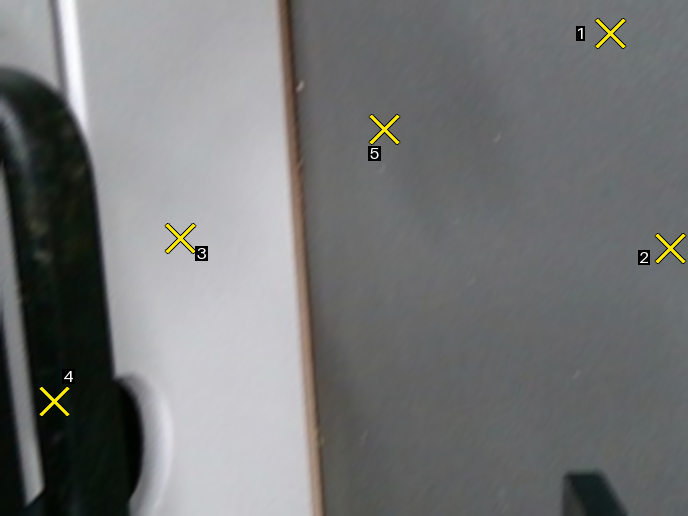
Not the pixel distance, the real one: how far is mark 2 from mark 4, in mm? about 189 mm
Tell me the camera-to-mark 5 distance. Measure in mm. about 268 mm
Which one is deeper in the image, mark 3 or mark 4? mark 3
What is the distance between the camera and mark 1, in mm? about 236 mm
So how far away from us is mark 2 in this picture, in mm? about 242 mm
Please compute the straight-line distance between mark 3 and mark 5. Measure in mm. about 90 mm
